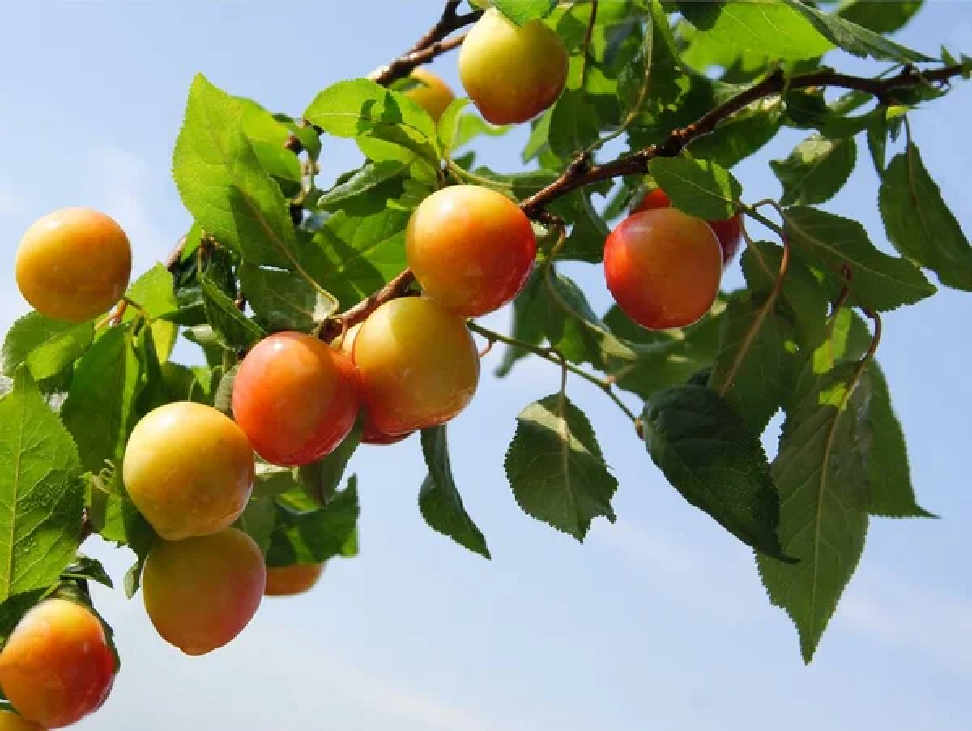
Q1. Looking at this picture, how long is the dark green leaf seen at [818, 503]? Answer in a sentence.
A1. Based on the photo, the length of the dark green leaf seen at [818, 503] is estimated at 7.0 centimetres.

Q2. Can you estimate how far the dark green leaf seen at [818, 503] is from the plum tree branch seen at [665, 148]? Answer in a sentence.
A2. The dark green leaf seen at [818, 503] lies at a distance from the plum tree branch seen at [665, 148] of about 9.3 centimetres.

